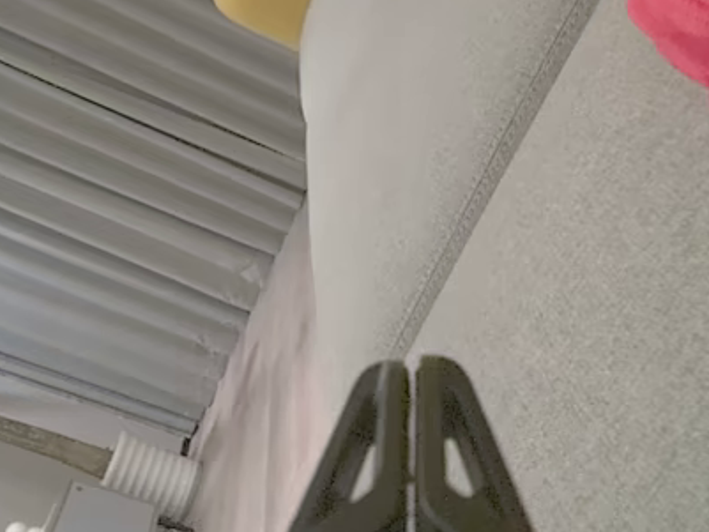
[request] Given the surface at (6, 276) and the surface at (568, 317), return the one farther from the camera.
[reply] the surface at (6, 276)
[request] Given the surface at (223, 412) and the surface at (386, 257), return the one farther from the camera.
[reply] the surface at (223, 412)
[request] Calculate the distance from the surface at (190, 310) to the surface at (115, 126).
[reply] 0.89m
[request] Is the surface at (115, 126) at less than 7m from the camera? (yes/no)
[reply] yes
[request] Roughly how far is the surface at (568, 317) from the surface at (386, 257) in the actual scene?
[reply] 0.40m
[request] Measure how far the surface at (6, 276) and the surface at (223, 412) are from each other.
[reply] 1.21m
